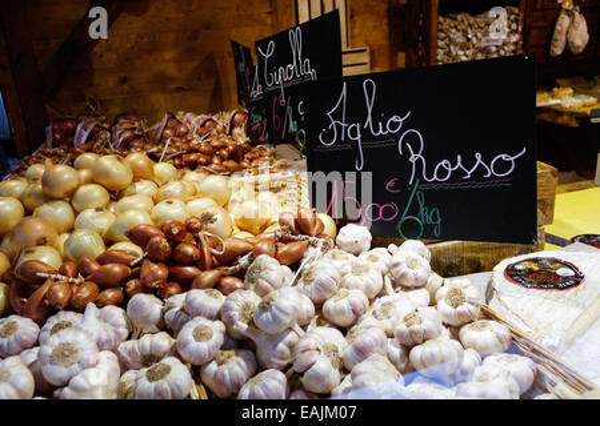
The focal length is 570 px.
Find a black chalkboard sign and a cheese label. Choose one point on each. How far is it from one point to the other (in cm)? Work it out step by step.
Black chalkboard sign: pixel (428, 151), depth ≈ 71.0 cm
Cheese label: pixel (544, 273), depth ≈ 73.5 cm
Gap across the image ≈ 22.0 cm
Depth gap = 73.5 - 71.0 = 2.5 cm
Straight-line distance = √(gap across the image² + depth gap²) = √(22.0² + 2.5²) = 22.1 cm
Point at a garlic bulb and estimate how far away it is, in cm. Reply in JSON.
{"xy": [319, 358], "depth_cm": 53.5}
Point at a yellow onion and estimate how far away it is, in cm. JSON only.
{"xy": [32, 233], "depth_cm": 74.0}
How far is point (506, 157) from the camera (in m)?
0.66
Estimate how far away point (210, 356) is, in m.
0.56
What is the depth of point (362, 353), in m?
0.55
